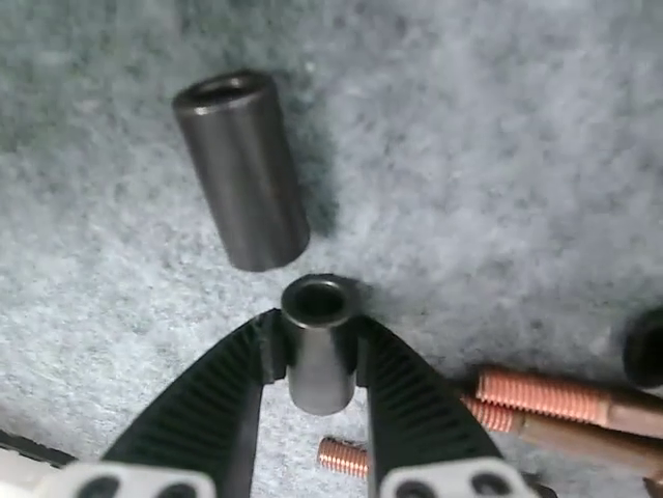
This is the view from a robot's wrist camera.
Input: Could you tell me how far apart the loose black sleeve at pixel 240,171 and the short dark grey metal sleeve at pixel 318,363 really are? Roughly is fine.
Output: 0.05m.
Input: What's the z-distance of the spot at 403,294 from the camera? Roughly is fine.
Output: 0.11m.
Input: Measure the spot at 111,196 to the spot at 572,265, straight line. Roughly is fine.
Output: 0.10m.
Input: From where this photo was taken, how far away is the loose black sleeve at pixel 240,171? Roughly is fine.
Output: 0.08m.
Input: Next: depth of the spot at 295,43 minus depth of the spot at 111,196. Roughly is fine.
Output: -0.03m.
